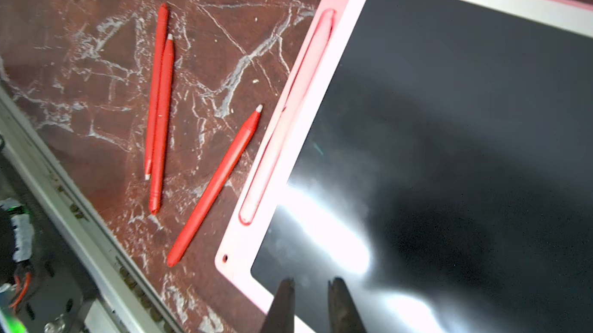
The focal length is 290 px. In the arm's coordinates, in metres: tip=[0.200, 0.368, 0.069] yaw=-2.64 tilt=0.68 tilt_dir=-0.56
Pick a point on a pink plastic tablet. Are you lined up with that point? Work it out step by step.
Pink plastic tablet: at (483, 142)
Spot straight below the gripper: (350, 249)
Error right in the image ≈ 0.060 m
Error up in the image ≈ 0.048 m
Image right, in the arm's axes = (cos(yaw), sin(yaw)) = (cos(-2.64), sin(-2.64)) = (-0.877, -0.481)
Image up, in the arm's axes = (-sin(yaw), cos(yaw)) = (0.481, -0.877)
Move = error right × image right + error up × image up = 0.060 × (-0.877, -0.481) + 0.048 × (0.481, -0.877) = (-0.030, -0.071) m
Goal = tip + move = (0.200, 0.368) + (-0.030, -0.071) = (0.170, 0.297) m
Length of the move = √((-0.030)² + (-0.071)²) = 0.077 m
Lined up (within 0.02 m)? 0.077 ≥ 0.02, so no
